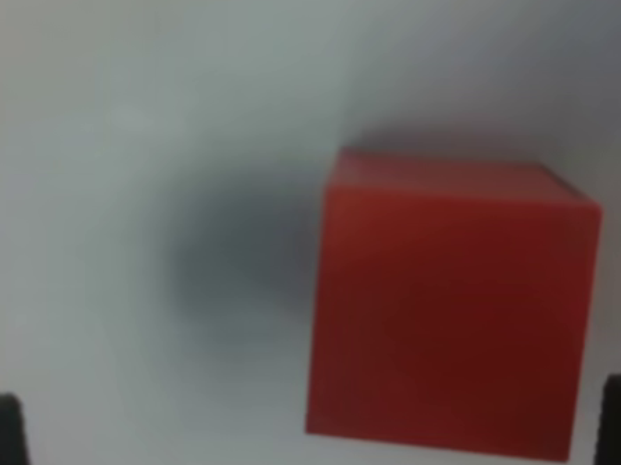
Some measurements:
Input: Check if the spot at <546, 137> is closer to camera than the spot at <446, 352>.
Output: no
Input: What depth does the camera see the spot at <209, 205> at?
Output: It's about 17 centimeters away.
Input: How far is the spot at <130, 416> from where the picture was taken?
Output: Around 18 centimeters.
